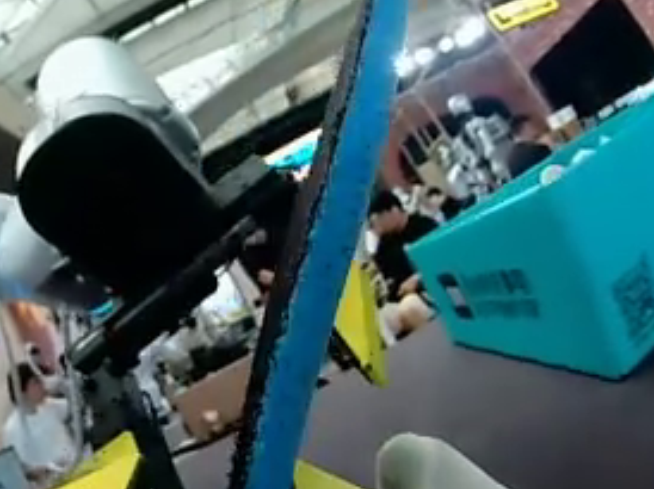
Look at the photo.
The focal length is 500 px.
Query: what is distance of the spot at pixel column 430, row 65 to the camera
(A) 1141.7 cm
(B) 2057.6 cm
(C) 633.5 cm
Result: C
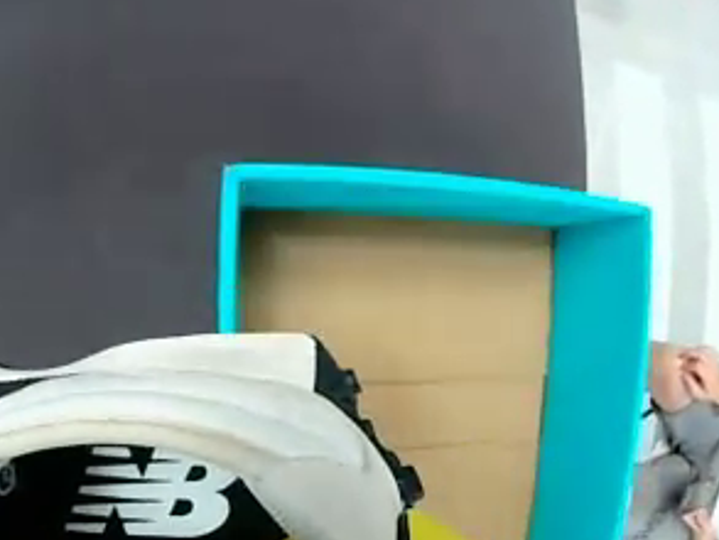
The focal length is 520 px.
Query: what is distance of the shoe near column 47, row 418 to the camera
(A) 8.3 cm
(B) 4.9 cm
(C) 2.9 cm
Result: A
